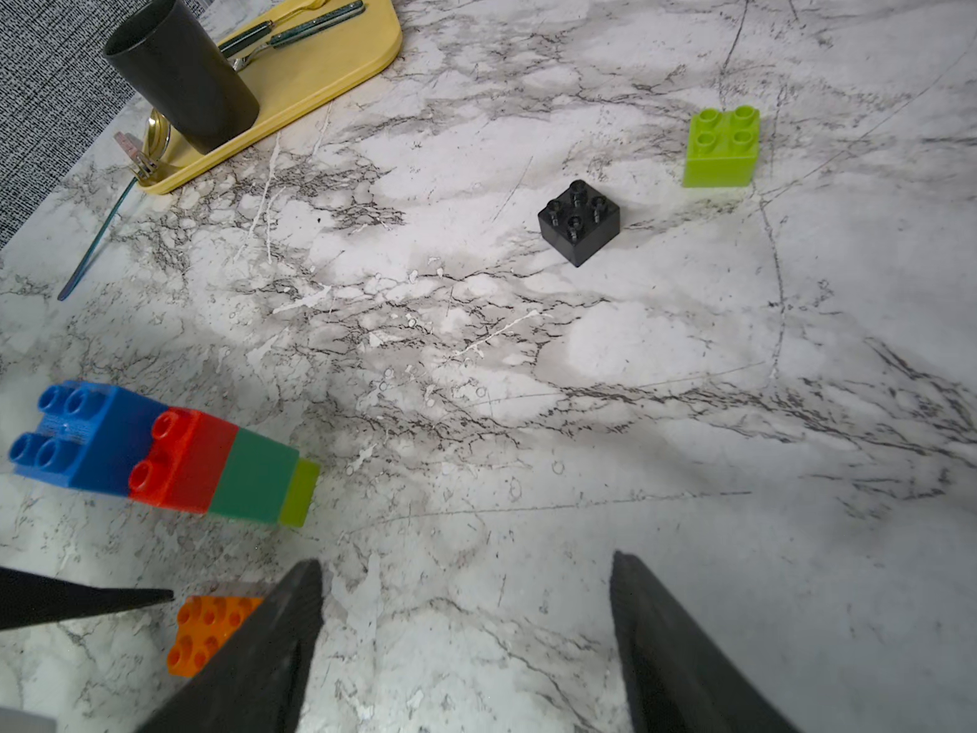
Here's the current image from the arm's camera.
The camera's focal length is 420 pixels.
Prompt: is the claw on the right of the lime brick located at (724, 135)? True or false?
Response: false

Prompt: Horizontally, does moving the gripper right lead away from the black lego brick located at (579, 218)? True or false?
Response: false

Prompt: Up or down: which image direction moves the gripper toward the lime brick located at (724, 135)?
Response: up

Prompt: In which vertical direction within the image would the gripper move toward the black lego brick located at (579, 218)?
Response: up

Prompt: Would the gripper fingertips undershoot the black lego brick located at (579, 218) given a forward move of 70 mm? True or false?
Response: true

